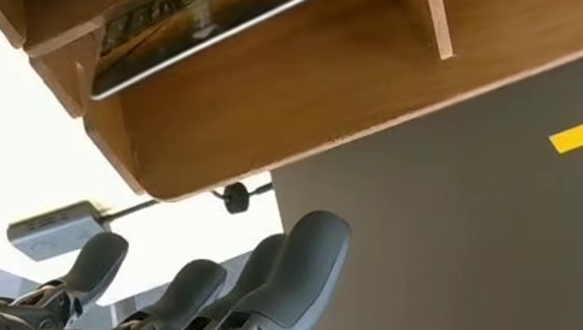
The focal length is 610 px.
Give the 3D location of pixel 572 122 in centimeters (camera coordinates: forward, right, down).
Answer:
(30.1, 12.6, -1.9)

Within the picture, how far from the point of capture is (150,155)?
7.04 inches

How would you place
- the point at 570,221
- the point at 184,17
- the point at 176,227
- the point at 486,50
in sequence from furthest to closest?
1. the point at 176,227
2. the point at 570,221
3. the point at 486,50
4. the point at 184,17

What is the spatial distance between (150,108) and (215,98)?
0.068ft

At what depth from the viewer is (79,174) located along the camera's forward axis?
1.236 feet

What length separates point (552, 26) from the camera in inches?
6.61

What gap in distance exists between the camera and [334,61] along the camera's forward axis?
0.18 metres

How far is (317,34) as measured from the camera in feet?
0.60

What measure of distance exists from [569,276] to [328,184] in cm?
11.6

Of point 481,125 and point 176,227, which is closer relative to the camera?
point 481,125

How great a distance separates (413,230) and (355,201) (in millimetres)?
33

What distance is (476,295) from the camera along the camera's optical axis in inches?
10.25

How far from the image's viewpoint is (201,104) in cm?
18.4

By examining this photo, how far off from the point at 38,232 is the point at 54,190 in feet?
0.11

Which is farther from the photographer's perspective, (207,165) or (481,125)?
(481,125)

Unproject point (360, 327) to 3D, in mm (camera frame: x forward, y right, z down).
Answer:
(265, 29, 70)

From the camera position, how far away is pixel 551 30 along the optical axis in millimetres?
167

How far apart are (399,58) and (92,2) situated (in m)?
0.08

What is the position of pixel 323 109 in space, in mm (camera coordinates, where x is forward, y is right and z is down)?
(174, 8, -15)

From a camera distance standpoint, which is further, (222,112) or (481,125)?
(481,125)

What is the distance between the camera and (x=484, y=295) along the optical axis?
0.26m

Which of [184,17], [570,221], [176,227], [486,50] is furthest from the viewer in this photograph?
[176,227]

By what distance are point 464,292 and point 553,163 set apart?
74 mm
